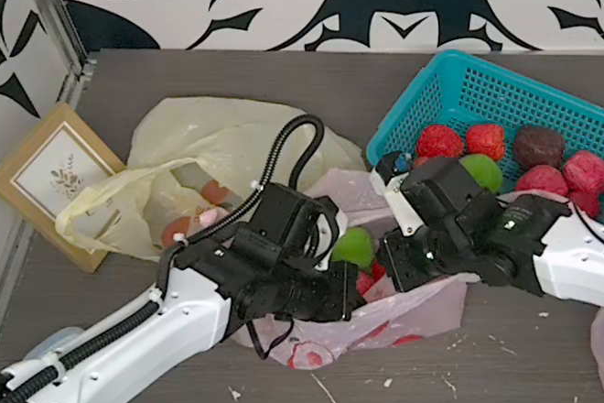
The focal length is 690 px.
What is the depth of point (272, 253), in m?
0.660
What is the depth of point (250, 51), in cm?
124.4
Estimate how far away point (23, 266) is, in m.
1.016
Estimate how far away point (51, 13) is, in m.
1.156
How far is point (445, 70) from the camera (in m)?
1.087
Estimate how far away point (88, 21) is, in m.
1.217
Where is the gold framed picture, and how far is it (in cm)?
(62, 157), 93.0 cm
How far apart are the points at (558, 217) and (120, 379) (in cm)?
37.2
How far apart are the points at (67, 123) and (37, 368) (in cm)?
53.9
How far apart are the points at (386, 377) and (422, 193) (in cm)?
33.0
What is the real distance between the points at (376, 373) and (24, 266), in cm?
54.3
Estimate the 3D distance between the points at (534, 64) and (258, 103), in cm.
51.4
